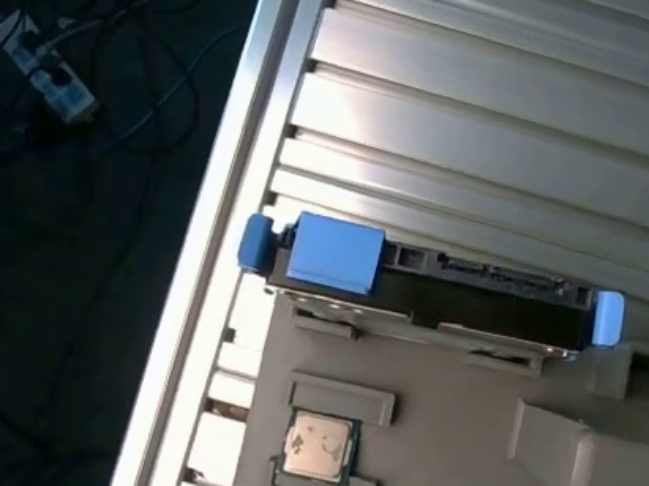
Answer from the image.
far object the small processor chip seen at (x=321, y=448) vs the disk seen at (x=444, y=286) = small processor chip
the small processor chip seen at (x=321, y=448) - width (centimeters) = 3.7
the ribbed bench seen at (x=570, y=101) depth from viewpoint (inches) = 13.9
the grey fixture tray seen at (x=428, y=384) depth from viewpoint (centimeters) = 33.6
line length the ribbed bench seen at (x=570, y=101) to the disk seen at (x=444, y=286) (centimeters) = 21.2
